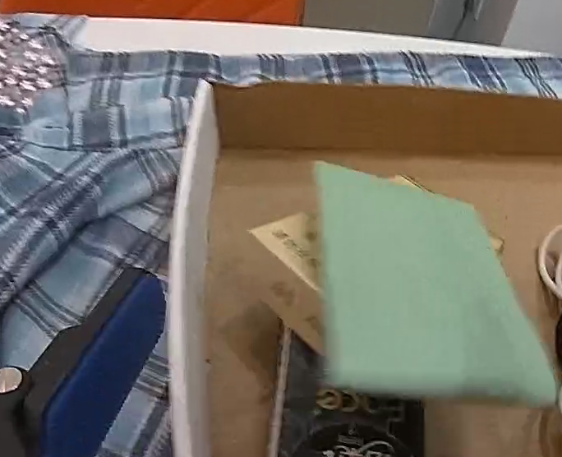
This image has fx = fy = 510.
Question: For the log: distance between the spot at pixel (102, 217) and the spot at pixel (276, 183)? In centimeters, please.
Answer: Straight line: 8.3 centimeters.

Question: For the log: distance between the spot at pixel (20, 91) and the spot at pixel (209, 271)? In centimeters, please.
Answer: Straight line: 15.2 centimeters.

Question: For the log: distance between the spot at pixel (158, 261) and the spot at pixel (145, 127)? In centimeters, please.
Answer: Straight line: 7.9 centimeters.

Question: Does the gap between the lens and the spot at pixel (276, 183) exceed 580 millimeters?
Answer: No.

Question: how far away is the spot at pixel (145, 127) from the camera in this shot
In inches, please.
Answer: It's about 9.9 inches away.

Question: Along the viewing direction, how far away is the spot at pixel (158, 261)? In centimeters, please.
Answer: Estimated at 21.1 centimeters.

